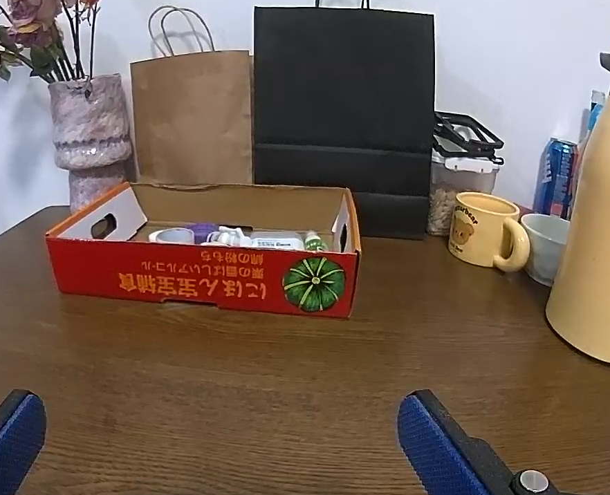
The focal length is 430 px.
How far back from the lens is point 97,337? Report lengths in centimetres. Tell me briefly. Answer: From where the picture was taken, point 97,337 is about 35.0 cm away.
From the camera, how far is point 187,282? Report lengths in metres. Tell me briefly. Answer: From the viewpoint of this photo, point 187,282 is 0.398 m away.
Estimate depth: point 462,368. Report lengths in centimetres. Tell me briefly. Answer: From where the picture was taken, point 462,368 is about 34.2 cm away.
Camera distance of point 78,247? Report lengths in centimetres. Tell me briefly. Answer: In camera coordinates, point 78,247 has a depth of 38.8 cm.
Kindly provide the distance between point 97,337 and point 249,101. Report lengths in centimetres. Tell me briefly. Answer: In the real scene, point 97,337 and point 249,101 are separated by 41.0 cm, point to point.
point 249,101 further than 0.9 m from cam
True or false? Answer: False
